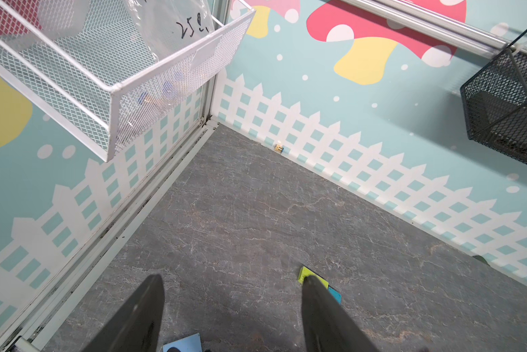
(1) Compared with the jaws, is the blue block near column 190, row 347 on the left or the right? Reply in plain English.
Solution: The blue block near column 190, row 347? left.
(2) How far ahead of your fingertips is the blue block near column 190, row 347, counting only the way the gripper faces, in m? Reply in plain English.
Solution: 0.138 meters in the pointing direction.
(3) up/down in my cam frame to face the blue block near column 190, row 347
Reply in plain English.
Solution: I'd say down.
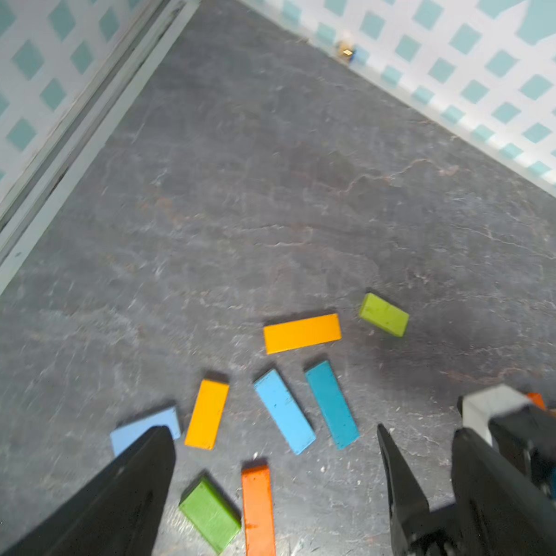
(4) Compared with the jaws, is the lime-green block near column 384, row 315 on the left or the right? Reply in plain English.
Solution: The lime-green block near column 384, row 315? right.
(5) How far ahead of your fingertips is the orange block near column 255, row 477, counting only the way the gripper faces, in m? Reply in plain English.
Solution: 0.136 meters in the pointing direction.
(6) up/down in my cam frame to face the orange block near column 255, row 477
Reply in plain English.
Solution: I'd say down.
